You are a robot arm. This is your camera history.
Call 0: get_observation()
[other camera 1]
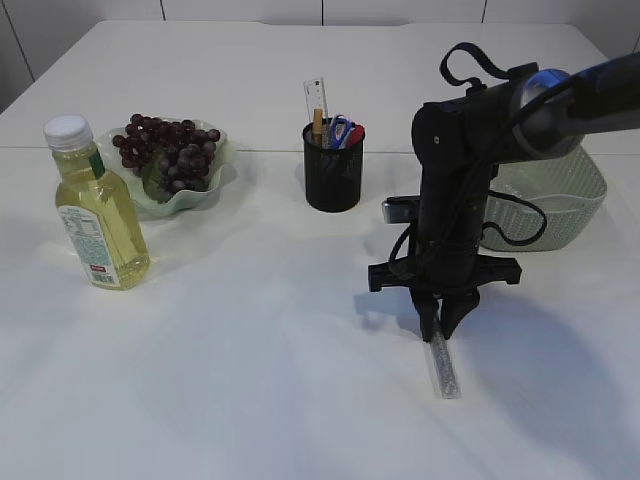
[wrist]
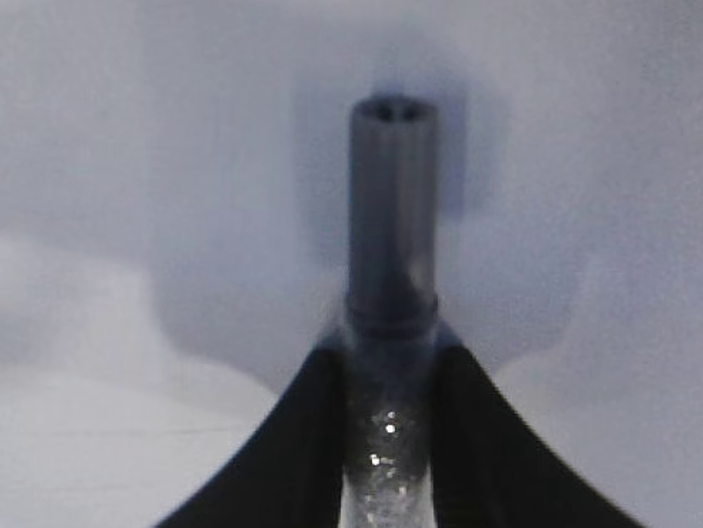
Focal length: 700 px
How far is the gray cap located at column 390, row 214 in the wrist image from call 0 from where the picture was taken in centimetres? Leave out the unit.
9.4
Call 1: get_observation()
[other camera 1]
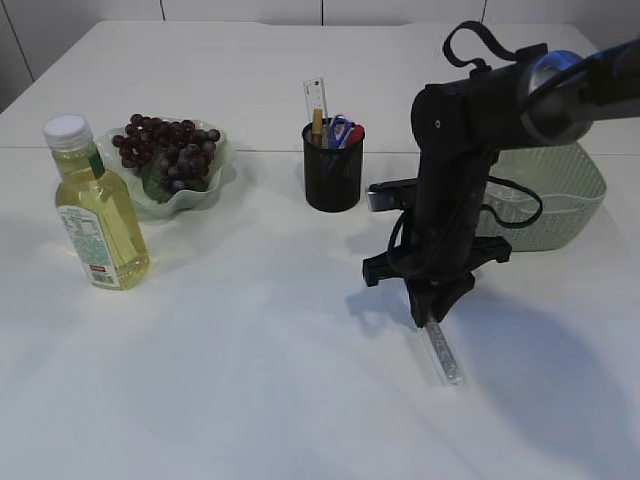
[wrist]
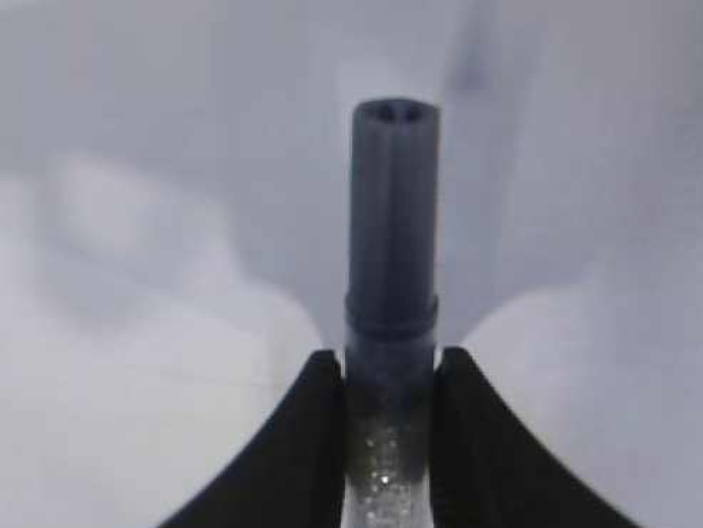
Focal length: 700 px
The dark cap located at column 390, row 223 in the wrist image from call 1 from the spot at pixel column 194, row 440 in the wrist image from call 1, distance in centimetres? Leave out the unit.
7.9
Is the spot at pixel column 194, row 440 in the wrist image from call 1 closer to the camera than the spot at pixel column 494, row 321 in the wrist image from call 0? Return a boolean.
false
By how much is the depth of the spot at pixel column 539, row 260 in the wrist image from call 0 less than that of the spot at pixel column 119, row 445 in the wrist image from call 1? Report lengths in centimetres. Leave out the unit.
4.5
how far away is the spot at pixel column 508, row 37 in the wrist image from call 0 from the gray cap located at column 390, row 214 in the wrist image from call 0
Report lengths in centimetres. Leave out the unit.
2.8
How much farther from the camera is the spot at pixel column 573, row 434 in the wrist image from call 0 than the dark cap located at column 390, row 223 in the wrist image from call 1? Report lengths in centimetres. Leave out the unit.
3.1
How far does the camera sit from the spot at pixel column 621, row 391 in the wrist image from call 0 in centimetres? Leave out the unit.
12.1
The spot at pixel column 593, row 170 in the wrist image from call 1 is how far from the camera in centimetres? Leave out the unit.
11.7
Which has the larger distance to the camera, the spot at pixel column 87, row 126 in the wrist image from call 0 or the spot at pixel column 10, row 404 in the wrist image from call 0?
spot at pixel column 10, row 404 in the wrist image from call 0
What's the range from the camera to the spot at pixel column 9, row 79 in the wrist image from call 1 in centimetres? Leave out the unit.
11.6
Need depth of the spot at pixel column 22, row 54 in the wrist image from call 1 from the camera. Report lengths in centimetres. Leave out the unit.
11.4
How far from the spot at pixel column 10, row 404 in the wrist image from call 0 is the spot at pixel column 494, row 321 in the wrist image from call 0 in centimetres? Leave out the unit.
8.3
